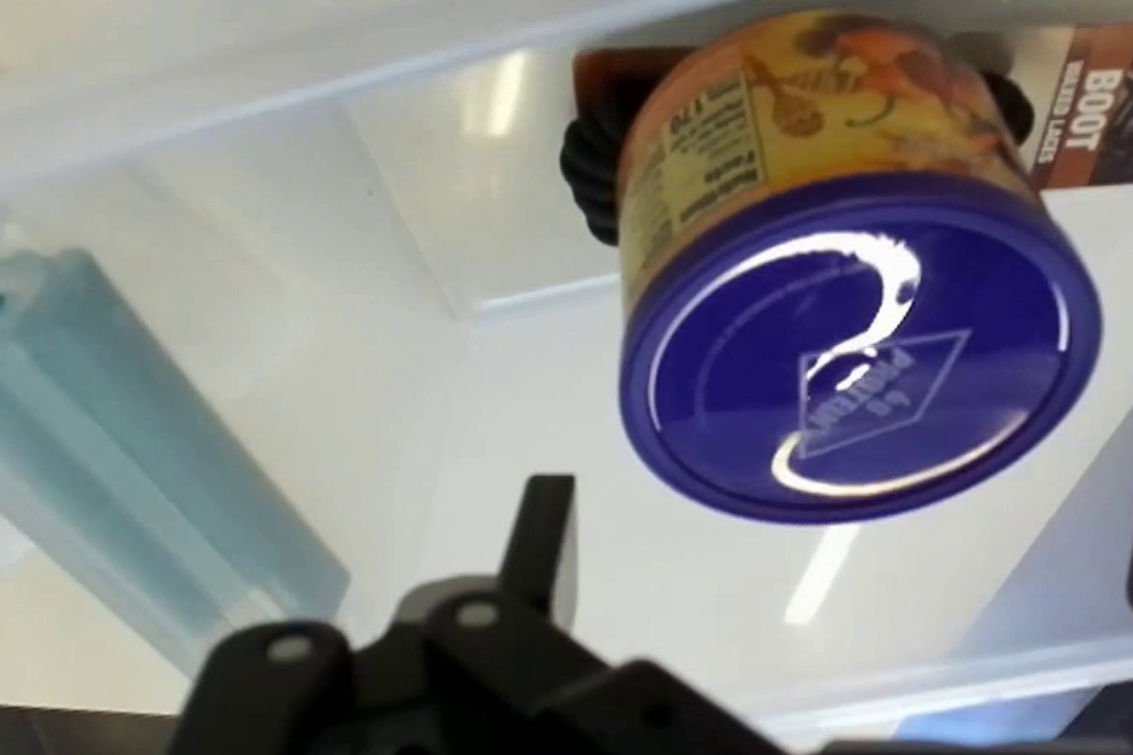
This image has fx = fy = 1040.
Q1. How about the lid @ (866, 328), does it exceed 20 cm across? Yes or no?
A1. no

Q2. Find the depth of the lid @ (866, 328). Answer in cm. Reply in plain English.
A2. The distance between the lens and the lid @ (866, 328) is 17.4 cm.

